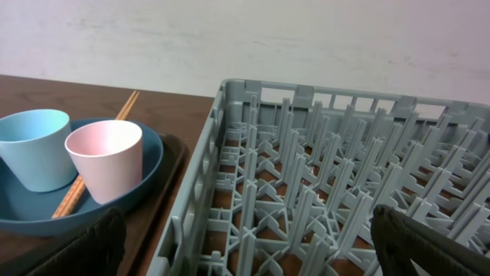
Between the large round blue plate at (27, 207) and the pink cup at (104, 145), my fingertips are closest to the pink cup.
Comparing the brown serving tray at (16, 244) with the light blue cup at (34, 129), the fingertips are nearer to the brown serving tray.
